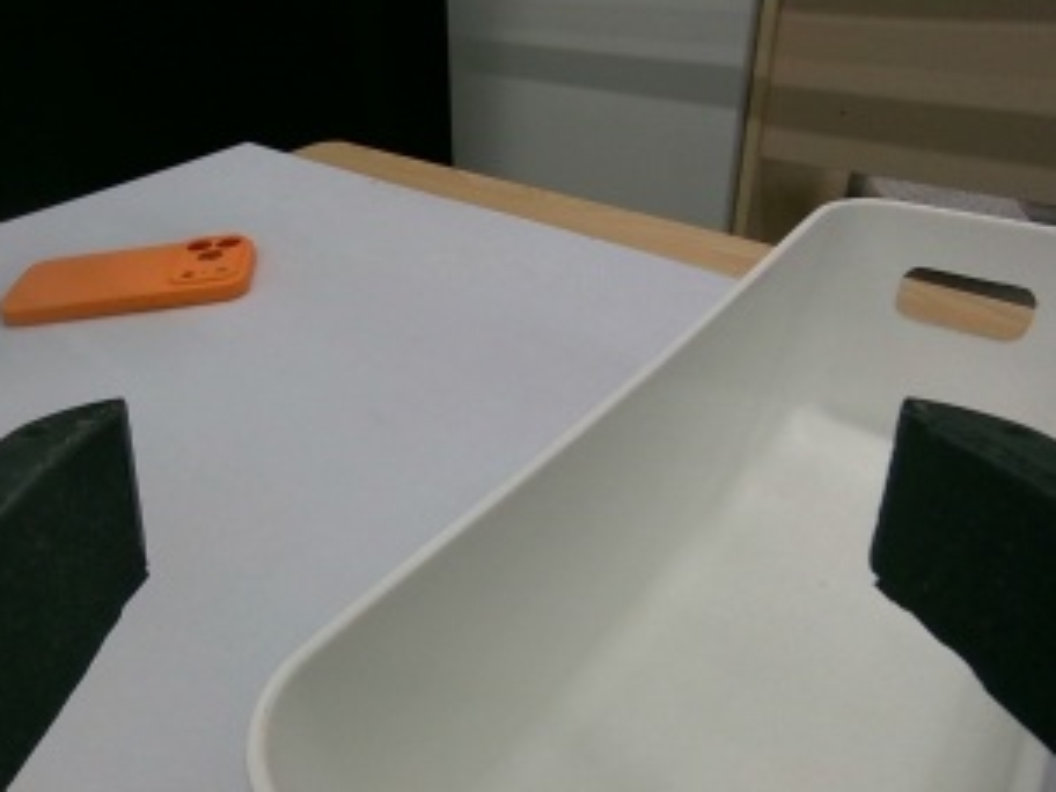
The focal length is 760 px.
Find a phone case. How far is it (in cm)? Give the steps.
Pixel: (133, 279)
Edges: (6, 297), (253, 264)
Span in pixels = √((253 - 6)² + (297 - 264)²) = 249 px
Actual span ≈ 15.2 cm
Depth = focal length × actual span / span in pixels = 760 × 15.2 / 249 = 46.4 cm
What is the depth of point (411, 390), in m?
0.361
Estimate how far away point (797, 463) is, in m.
0.293
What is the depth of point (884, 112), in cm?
126.8
